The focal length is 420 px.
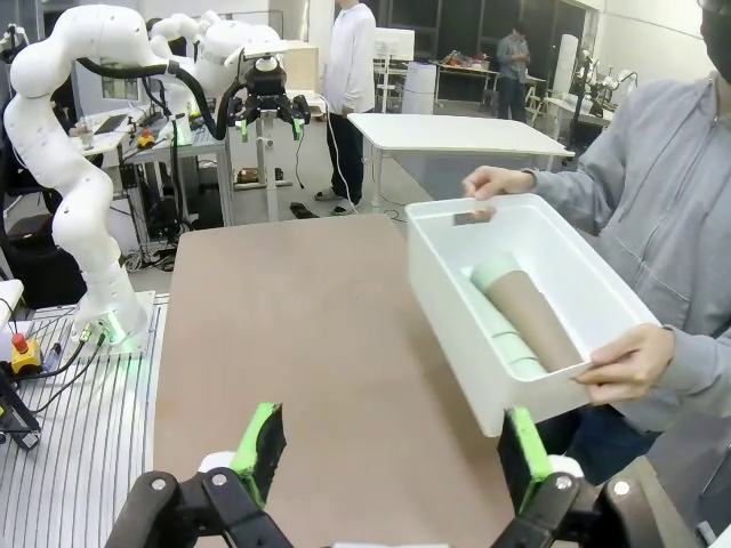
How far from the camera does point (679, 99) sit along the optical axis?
46.9cm

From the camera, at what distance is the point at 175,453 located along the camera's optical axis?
59.4cm

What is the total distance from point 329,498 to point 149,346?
68.0cm

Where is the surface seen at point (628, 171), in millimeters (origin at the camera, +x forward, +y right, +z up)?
(586, 460, 192)

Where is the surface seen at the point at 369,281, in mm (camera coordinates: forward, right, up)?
(907, 26, 8)

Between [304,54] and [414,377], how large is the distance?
6.253 feet

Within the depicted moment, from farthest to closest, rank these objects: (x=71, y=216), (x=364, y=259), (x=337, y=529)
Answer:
(x=364, y=259)
(x=71, y=216)
(x=337, y=529)

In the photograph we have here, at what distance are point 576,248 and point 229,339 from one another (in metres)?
0.66

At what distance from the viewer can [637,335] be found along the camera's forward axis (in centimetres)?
37.5

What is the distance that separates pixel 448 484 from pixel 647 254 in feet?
1.52

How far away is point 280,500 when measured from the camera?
20.73 inches

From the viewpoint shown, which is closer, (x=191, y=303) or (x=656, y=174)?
(x=656, y=174)

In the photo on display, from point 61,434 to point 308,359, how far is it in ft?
2.05

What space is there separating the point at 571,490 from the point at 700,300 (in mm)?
595

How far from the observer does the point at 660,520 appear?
1.08m

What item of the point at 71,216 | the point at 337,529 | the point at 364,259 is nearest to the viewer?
the point at 337,529

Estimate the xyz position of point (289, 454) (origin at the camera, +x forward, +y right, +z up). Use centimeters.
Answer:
(58.7, -10.2, -25.6)

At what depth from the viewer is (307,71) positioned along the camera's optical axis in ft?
6.60

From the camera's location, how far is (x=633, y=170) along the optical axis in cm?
57.3

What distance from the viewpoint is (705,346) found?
1.218ft

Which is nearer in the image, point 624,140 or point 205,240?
point 624,140

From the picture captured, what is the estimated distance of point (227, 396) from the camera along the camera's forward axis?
2.261ft

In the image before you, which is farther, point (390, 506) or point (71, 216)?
point (71, 216)
